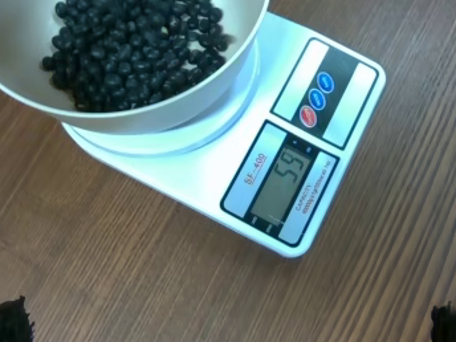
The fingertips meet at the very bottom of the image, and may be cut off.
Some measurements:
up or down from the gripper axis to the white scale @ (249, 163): down
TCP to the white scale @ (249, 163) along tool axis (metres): 0.18
